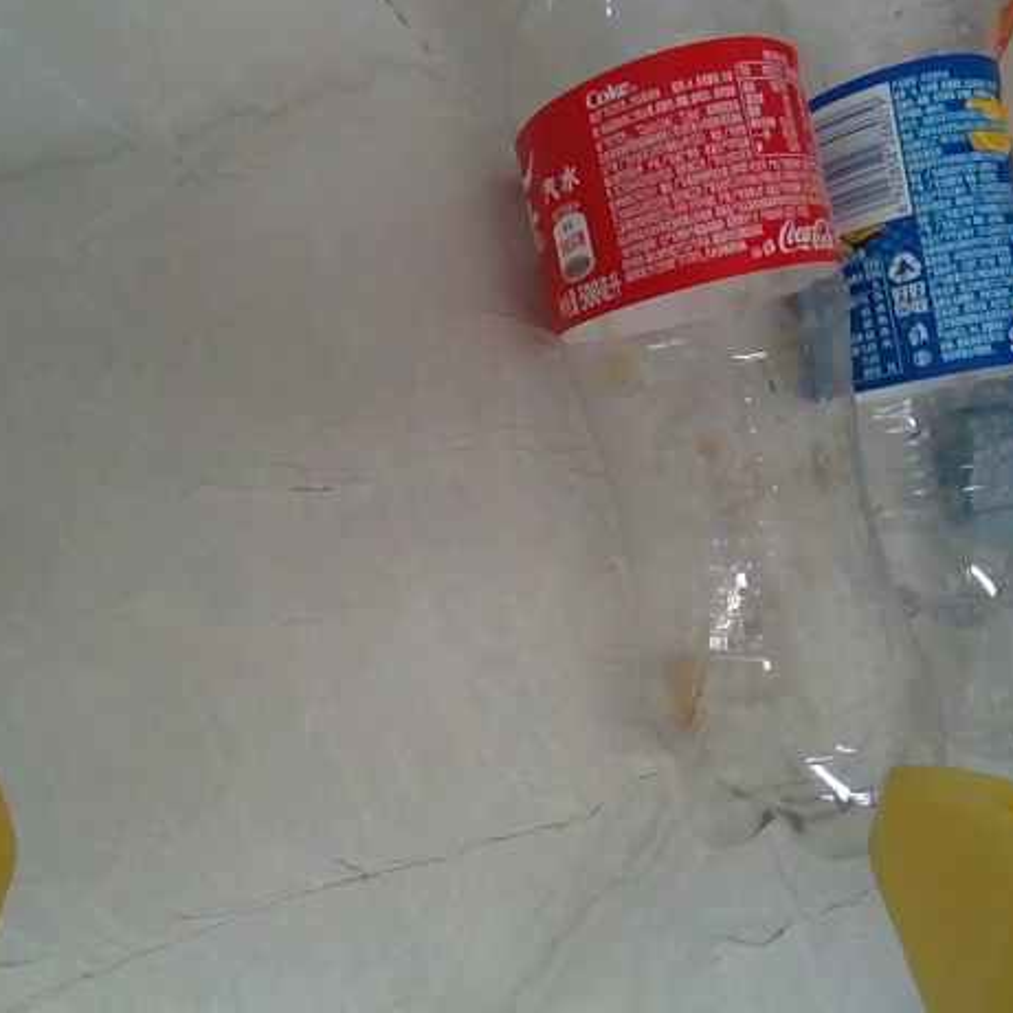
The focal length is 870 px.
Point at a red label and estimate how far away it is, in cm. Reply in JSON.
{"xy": [688, 179], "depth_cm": 16.4}
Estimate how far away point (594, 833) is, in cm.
20.4
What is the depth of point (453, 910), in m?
0.184
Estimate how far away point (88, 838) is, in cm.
15.2
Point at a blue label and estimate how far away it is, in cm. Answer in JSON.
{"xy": [919, 223], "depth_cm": 20.6}
